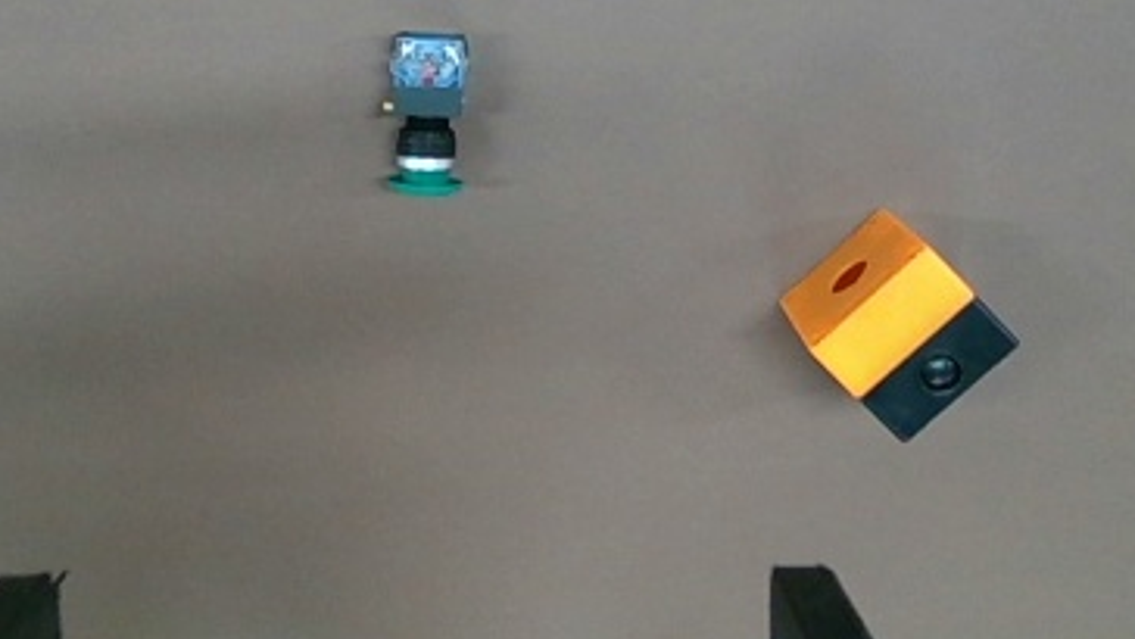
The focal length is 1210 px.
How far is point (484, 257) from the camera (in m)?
0.623
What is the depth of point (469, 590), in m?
0.662
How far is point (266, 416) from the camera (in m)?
0.644
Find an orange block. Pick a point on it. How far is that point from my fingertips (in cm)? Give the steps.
Where the fingertips would meet: pixel (416, 590), depth ≈ 16.4 cm
Orange block: pixel (868, 310), depth ≈ 54.5 cm
Ahead = object depth − fingertip depth = 54.5 − 16.4 = 38.1 cm
Right of the fingertips ≈ 17.9 cm
Down from the fingertips ≈ 1.2 cm
Distance = √(ahead² + right² + down²) = √(38.1² + 17.9² + 1.2²) = 42.1 cm
